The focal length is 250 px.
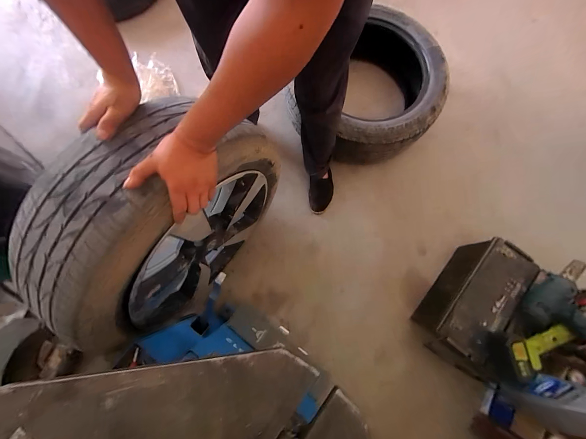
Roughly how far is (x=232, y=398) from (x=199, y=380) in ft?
0.147

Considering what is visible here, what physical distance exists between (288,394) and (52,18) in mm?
1913

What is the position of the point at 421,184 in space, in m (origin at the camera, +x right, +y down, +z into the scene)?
(0.604, -0.165, 1.174)

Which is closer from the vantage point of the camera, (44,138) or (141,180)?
(141,180)

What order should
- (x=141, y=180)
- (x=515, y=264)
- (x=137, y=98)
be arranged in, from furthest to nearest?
(x=515, y=264), (x=137, y=98), (x=141, y=180)

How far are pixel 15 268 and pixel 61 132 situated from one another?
3.397 ft

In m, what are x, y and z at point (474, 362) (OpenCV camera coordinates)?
(0.558, 0.440, 0.771)

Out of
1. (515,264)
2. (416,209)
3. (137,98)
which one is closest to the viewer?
(137,98)

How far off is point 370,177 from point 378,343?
685 millimetres

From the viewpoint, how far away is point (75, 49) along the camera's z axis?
1.166 meters

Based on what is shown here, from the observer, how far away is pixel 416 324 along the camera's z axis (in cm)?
96.2

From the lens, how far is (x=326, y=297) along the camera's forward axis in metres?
1.030

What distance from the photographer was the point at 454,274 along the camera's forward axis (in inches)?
36.19

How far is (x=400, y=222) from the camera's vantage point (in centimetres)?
107.6

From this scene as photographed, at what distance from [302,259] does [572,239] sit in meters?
1.226

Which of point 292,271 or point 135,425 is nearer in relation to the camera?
point 135,425

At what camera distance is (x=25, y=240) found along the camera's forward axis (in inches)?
15.47

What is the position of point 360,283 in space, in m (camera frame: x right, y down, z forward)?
(0.273, 0.262, 1.016)

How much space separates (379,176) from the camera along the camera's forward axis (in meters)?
1.125

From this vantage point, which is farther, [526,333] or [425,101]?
[425,101]

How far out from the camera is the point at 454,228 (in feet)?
3.469

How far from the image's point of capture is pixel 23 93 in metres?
1.151

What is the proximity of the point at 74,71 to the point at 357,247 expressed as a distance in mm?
1508
